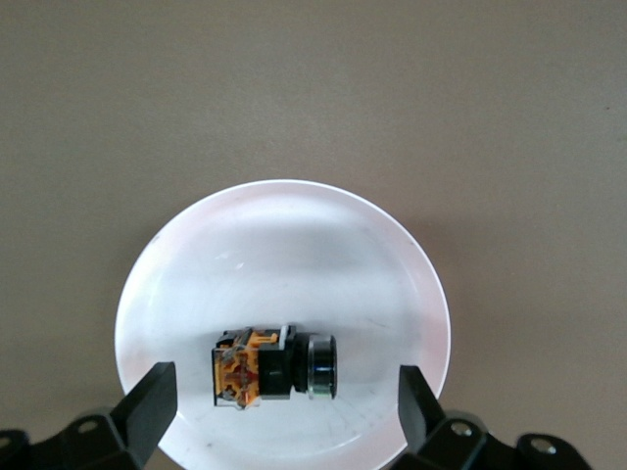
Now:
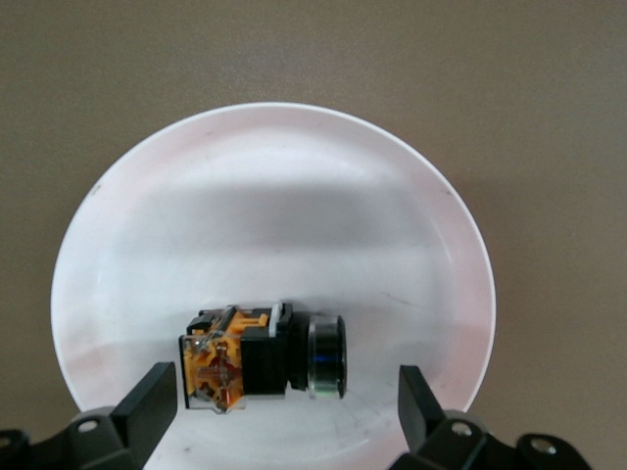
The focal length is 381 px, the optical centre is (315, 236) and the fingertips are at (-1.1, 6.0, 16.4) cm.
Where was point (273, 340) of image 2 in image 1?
[282, 352]
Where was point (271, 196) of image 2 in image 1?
[281, 243]
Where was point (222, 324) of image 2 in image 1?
[243, 340]
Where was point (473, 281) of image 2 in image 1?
[433, 309]
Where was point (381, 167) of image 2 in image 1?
[362, 223]
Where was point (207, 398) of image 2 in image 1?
[230, 397]
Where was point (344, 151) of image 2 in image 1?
[335, 211]
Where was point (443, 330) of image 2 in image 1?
[412, 348]
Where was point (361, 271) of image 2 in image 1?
[348, 301]
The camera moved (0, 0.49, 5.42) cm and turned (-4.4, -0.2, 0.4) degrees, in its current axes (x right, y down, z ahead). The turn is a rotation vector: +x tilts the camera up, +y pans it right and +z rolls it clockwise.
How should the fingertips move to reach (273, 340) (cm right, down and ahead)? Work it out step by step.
Same point in image 1: (282, 352)
Lens distortion: small
Corrected for the turn = (282, 352) rotated by (4.4, 0.2, -0.4) degrees = (285, 321)
Disparity in y = 321 − 340 = -19 px
Pixels from centre = 321 − 236 = 85 px
Depth = (focal length × move down − pixels from centre × move ahead) ÷ disparity = (381 × 0.49 − 85 × 5.42) ÷ (-19) = (186.69 − 460.7) ÷ (-19) = -274.01 ÷ (-19) = 14.4 cm
Right of the camera = (x − centre x) × depth ÷ focal length = (273 − 315) × 14.4 ÷ 381 = -1.6 cm
Down from the camera = (y − centre y) × depth ÷ focal length = (340 − 236) × 14.4 ÷ 381 = 3.9 cm
From the fingertips = (right, down, depth) − fingertips = (-1.6, 3.9, 14.4) − (-1.1, 6.0, 16.4) = (-0.5, -2.1, -2.0) cm
Would the fingertips close on that exact spot? no
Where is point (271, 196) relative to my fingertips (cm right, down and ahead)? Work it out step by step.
Same point in image 1: (281, 243)
Lens distortion: small
Corrected for the turn = (281, 243) rotated by (4.4, 0.2, -0.4) degrees = (282, 214)
Disparity in y = 214 − 196 = 18 px
Pixels from centre = 214 − 236 = -22 px
Depth = (focal length × move down − pixels from centre × move ahead) ÷ disparity = (381 × 0.49 − (-22) × 5.42) ÷ 18 = (186.69 − (-119.24)) ÷ 18 = 305.93 ÷ 18 = 17.0 cm
Right of the camera = (x − centre x) × depth ÷ focal length = (271 − 315) × 17.0 ÷ 381 = -2.0 cm
Down from the camera = (y − centre y) × depth ÷ focal length = (196 − 236) × 17.0 ÷ 381 = -1.8 cm
From the fingertips = (right, down, depth) − fingertips = (-2.0, -1.8, 17.0) − (-1.1, 6.0, 16.4) = (-0.9, -7.8, 0.6) cm
Would the fingertips close on that exact spot? no
